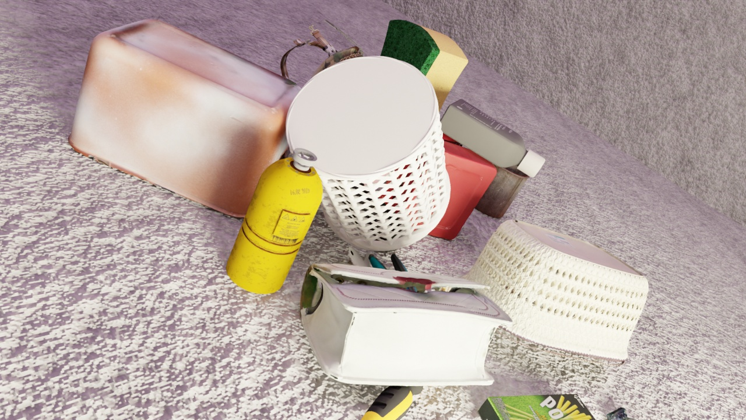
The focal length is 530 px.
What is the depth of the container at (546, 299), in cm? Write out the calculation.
Endpoints: (474, 263), (639, 318)
Real size ~ 24.6 cm
Size in pixels = sqrt((639 - 474)**2 + (318 - 263)**2) = 174 px
Distance from the camera = focal length * real size / size in pixels = 530 * 24.6 / 174 = 74.9 cm
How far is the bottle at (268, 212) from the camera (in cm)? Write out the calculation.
Endpoints: (306, 150), (249, 291)
Real size ~ 16.7 cm
Size in pixels = sqrt((306 - 249)**2 + (291 - 150)**2) = 152 px
Distance from the camera = focal length * real size / size in pixels = 530 * 16.7 / 152 = 58.2 cm
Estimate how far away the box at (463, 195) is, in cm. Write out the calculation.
Endpoints: (465, 147), (450, 240)
Real size ~ 15.5 cm
Size in pixels = sqrt((465 - 450)**2 + (240 - 147)**2) = 94 px
Distance from the camera = focal length * real size / size in pixels = 530 * 15.5 / 94 = 87.4 cm
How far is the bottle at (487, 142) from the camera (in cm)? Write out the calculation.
Endpoints: (445, 111), (540, 169)
Real size ~ 18.2 cm
Size in pixels = sqrt((540 - 445)**2 + (169 - 111)**2) = 111 px
Distance from the camera = focal length * real size / size in pixels = 530 * 18.2 / 111 = 86.9 cm
